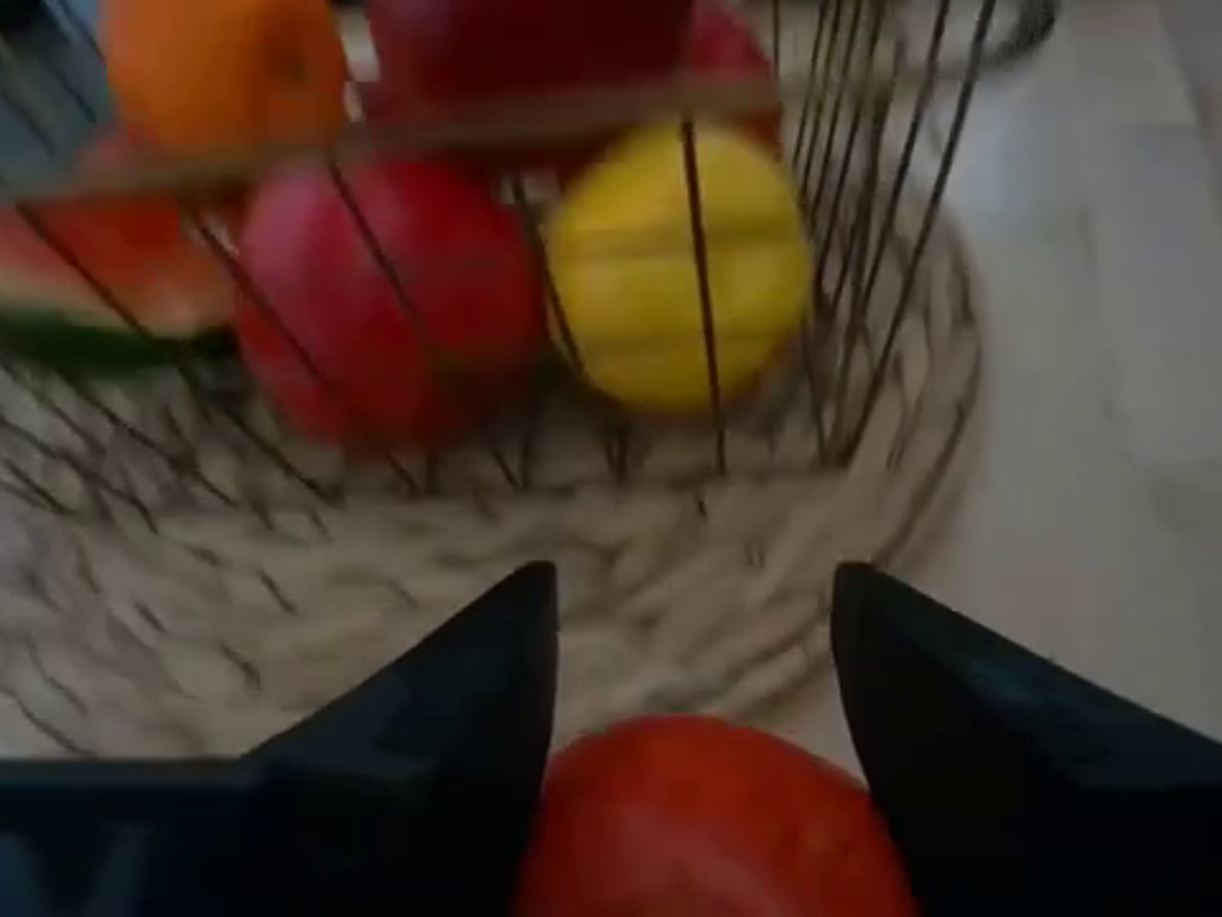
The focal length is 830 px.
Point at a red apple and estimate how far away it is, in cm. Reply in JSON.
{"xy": [426, 347], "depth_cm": 19.5}
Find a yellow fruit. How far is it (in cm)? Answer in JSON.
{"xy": [617, 227], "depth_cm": 20.3}
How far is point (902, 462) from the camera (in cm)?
23.4
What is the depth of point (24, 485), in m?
0.277
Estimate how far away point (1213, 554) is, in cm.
21.4
